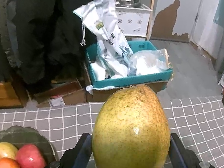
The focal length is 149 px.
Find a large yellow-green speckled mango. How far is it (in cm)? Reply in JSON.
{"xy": [130, 139], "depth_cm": 8.5}
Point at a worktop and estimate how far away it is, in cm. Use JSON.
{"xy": [202, 116], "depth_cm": 45.3}
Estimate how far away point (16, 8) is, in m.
0.338
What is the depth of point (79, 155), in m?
0.085
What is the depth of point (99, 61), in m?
0.650
